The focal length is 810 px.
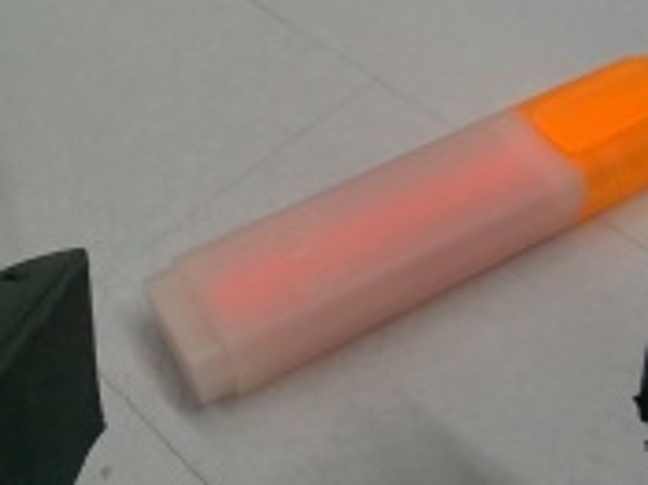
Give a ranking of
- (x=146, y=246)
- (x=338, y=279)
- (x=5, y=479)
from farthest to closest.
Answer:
(x=146, y=246) → (x=338, y=279) → (x=5, y=479)

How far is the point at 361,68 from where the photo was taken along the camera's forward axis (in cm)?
19.2

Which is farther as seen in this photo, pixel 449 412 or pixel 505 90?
pixel 505 90

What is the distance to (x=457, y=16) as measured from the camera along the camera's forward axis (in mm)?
205

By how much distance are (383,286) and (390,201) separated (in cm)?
1.7

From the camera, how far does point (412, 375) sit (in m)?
0.143

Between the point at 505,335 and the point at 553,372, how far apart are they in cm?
1.1

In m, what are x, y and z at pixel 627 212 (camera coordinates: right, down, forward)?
(0.062, -0.006, 0.167)

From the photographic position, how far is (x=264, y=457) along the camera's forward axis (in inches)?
5.24

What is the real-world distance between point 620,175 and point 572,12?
6.7 centimetres

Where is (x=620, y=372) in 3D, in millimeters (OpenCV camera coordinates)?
(53, 23, 145)

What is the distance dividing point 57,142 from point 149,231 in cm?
3.4

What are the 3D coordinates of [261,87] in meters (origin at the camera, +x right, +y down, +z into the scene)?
(-0.015, -0.036, 0.188)

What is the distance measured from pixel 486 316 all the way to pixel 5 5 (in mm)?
144

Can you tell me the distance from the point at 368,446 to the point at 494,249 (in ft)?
0.142

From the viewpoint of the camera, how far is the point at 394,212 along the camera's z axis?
146 millimetres

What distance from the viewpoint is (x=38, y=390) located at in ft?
0.252

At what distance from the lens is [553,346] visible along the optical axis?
14.8 cm

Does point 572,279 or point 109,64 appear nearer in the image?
point 572,279

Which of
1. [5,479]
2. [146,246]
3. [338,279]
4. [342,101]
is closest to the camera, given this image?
[5,479]

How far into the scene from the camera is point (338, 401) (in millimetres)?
140

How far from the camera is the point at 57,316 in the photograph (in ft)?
0.268

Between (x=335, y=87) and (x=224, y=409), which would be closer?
(x=224, y=409)
